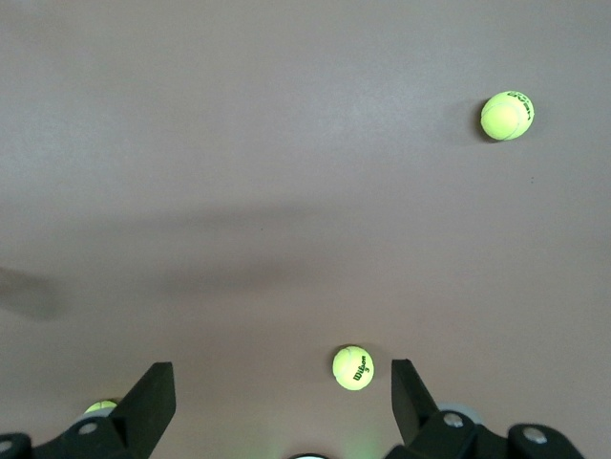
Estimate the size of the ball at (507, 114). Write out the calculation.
Actual size ≈ 6.6 cm
Opposite edges: (507, 91), (507, 140)
Size in the image = 140 − 91 = 49 px
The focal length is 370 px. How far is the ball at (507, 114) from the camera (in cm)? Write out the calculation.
Distance = focal length × actual size / size in the image = 370 × 6.6 / 49 = 49.8 cm
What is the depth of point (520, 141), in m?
0.562
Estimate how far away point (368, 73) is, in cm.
54.9
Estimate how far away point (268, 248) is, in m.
0.613
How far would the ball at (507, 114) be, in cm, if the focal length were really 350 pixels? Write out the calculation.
Distance = focal length × actual size / size in the image = 350 × 6.6 / 49 = 47.1 cm
